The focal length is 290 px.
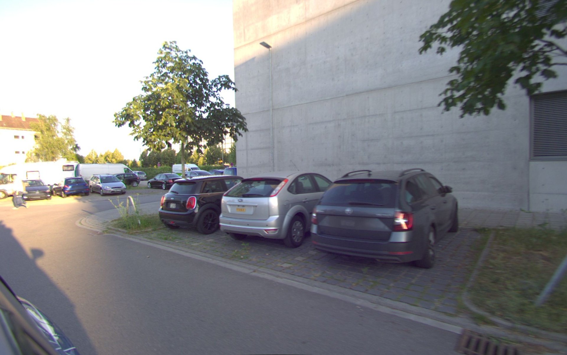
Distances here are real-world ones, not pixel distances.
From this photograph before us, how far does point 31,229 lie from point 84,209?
19.9 feet

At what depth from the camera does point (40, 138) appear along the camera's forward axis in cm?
5107

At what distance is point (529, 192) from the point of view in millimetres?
8242

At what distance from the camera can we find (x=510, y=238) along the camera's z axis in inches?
216

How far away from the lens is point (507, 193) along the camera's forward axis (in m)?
8.55

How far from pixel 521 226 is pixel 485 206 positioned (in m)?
2.99

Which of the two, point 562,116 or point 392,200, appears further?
point 562,116

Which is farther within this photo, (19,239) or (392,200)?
(19,239)

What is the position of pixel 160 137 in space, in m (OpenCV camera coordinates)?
(-3.50, -1.13, 8.69)

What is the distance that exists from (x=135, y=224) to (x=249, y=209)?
4.59 m

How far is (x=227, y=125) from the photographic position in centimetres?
1015

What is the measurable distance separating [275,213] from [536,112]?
8220 millimetres

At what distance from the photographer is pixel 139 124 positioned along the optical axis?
8912 millimetres

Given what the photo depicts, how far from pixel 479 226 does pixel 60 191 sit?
25.6m

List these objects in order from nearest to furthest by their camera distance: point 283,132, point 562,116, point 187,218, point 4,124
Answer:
point 187,218 → point 562,116 → point 283,132 → point 4,124

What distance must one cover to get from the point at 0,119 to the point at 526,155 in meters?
75.9

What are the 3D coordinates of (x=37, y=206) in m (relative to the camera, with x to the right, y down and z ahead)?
(-14.69, 1.75, 17.90)

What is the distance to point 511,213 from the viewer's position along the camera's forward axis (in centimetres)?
809

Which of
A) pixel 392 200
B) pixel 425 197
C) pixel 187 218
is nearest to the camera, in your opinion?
pixel 392 200

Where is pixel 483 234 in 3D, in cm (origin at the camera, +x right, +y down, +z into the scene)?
(431, 119, 620)

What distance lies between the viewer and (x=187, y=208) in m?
7.24

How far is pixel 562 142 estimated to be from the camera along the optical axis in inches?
318

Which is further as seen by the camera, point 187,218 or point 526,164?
point 526,164
